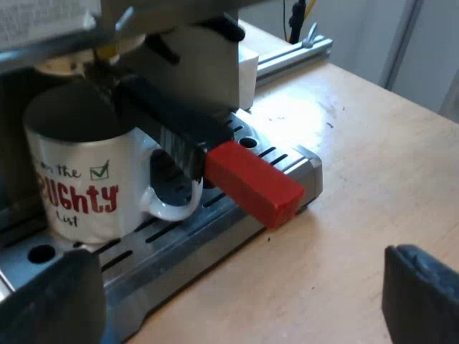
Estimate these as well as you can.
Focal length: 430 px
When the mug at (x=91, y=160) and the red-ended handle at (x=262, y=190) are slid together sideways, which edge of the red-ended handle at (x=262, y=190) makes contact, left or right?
Left

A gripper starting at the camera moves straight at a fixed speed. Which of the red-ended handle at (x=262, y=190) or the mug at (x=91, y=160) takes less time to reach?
The red-ended handle

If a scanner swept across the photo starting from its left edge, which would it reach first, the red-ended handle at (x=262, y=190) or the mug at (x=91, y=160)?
The mug

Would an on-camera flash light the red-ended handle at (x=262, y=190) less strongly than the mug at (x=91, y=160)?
No

